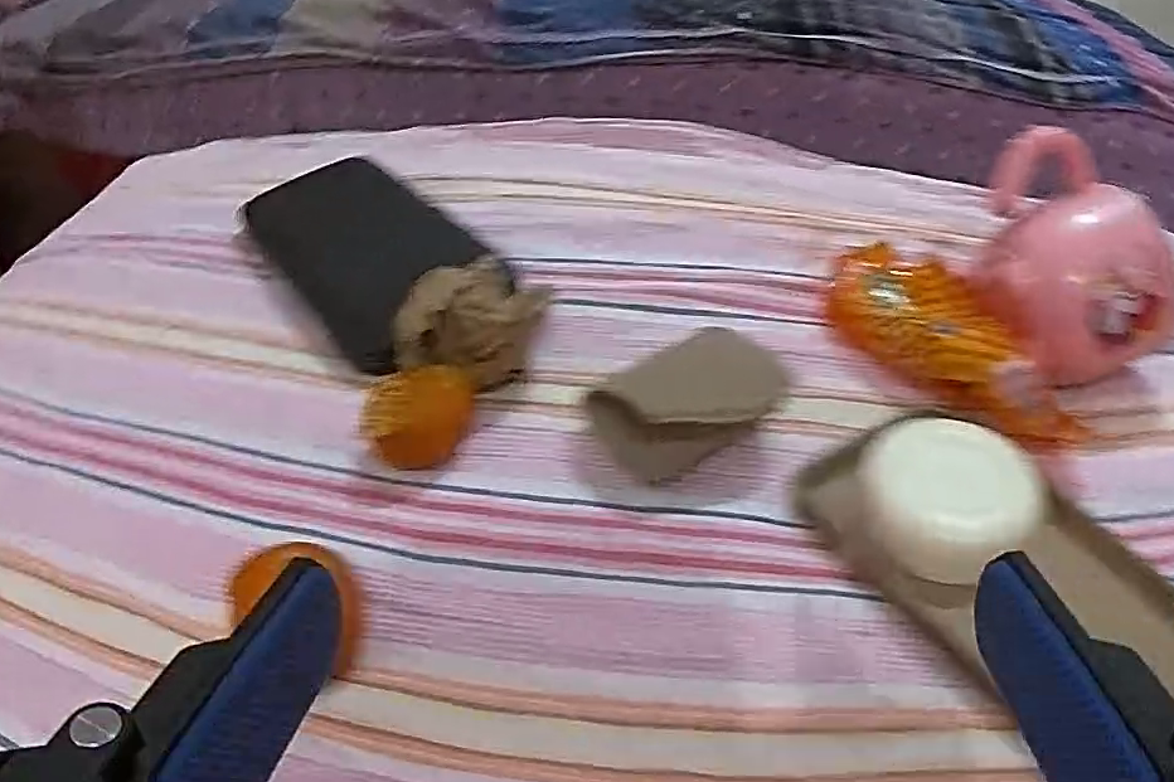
The actual length of the brown paper @ 692,396 is close to 2.4 in.
The brown paper @ 692,396 has a width of 1.5 in.
Relative to the camera, the black case @ 341,231 sits at a depth of 13.1 in.
